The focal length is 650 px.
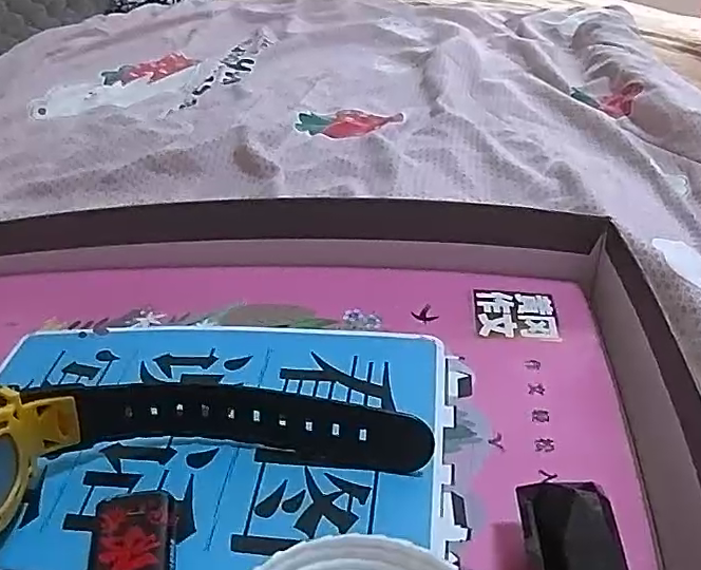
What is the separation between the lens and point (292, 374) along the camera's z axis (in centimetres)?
21.4

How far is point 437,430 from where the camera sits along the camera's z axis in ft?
0.625

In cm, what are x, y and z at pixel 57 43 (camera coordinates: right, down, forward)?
(-37.3, -34.3, 75.8)

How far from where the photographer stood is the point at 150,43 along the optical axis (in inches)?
28.52

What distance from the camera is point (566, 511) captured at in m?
0.135

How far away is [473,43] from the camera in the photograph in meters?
0.605

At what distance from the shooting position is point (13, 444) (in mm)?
157

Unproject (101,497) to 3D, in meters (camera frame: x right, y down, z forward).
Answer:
(-0.072, 0.058, 0.169)

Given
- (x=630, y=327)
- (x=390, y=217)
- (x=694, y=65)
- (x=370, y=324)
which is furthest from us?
(x=694, y=65)

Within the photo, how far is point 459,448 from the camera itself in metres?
0.183

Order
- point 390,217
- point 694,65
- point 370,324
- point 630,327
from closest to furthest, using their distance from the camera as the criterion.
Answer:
point 630,327 < point 370,324 < point 390,217 < point 694,65

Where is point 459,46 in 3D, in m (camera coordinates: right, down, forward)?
(0.100, -0.234, 0.590)

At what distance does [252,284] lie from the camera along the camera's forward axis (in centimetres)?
26.7

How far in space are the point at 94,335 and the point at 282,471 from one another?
111mm

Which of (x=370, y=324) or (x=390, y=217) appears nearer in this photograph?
(x=370, y=324)

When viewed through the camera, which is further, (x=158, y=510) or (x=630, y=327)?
(x=630, y=327)

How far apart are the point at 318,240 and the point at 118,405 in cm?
12.2

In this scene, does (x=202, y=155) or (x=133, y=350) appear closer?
(x=133, y=350)

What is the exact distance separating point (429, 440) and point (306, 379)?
0.177 feet

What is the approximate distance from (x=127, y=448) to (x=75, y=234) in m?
0.137

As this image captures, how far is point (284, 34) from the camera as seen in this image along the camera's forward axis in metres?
0.686

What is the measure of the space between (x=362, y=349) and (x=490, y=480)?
0.234 feet

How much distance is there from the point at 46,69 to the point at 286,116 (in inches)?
15.42
